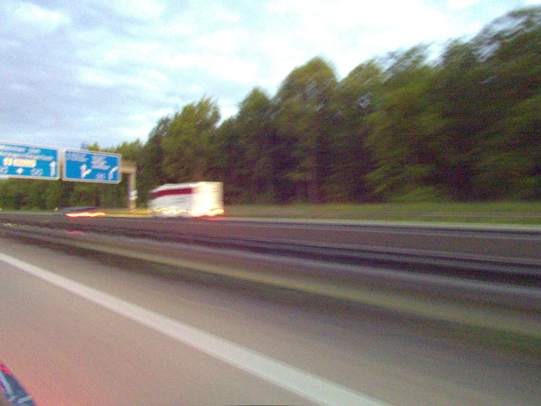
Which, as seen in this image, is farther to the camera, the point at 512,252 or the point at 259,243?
the point at 259,243

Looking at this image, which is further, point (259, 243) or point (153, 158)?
point (153, 158)

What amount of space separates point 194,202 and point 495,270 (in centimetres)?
3371

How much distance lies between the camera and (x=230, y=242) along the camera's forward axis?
730 centimetres

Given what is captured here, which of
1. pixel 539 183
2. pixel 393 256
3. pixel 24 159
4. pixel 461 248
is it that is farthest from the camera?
pixel 24 159

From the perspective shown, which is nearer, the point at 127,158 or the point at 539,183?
the point at 539,183

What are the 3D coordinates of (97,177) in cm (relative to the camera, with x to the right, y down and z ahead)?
(-2622, -379, 5057)

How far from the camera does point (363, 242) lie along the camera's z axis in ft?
12.2

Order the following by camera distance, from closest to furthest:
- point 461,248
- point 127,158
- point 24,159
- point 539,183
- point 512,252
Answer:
point 512,252, point 461,248, point 539,183, point 24,159, point 127,158

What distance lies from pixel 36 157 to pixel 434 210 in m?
48.6

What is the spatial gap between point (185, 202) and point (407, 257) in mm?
34302

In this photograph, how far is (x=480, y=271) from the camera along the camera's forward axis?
4.33 m

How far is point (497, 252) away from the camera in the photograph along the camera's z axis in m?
2.93

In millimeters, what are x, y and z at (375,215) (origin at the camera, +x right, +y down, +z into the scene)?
(9626, 1084, 31127)

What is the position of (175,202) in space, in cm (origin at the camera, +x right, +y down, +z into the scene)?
(-1082, -11, 3842)

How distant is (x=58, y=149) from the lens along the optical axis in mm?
48441

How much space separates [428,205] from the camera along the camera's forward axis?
31.6 metres

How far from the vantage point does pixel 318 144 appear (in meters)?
50.1

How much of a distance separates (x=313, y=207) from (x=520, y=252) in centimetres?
4452

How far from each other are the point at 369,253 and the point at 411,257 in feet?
2.00

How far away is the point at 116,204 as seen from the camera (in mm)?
78241

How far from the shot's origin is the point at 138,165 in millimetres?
75942

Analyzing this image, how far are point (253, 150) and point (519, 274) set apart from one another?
51.6 meters
